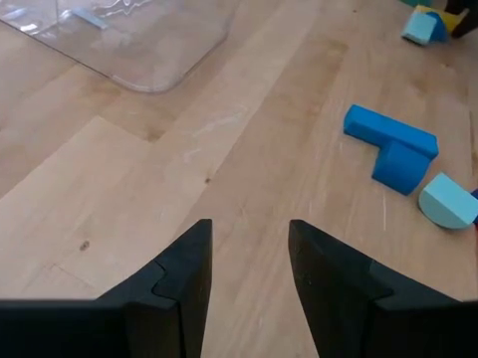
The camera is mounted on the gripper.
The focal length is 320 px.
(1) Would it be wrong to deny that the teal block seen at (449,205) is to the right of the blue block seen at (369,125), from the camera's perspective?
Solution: yes
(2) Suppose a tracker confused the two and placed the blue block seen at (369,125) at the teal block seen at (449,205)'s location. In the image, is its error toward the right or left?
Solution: right
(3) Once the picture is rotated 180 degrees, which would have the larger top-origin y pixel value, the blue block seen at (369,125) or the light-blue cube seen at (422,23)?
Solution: the light-blue cube
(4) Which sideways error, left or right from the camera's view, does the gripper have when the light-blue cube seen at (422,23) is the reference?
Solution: left
